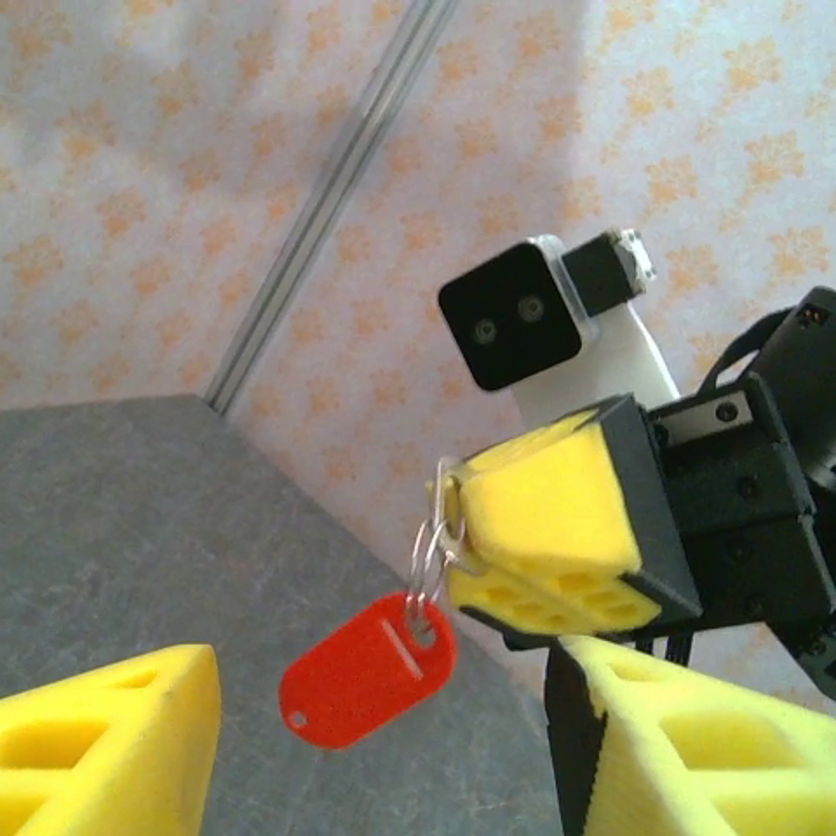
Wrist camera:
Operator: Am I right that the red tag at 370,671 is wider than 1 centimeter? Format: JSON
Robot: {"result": true}
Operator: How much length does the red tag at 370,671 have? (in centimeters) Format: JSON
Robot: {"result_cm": 4.1}
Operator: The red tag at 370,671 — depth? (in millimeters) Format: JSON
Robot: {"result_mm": 138}
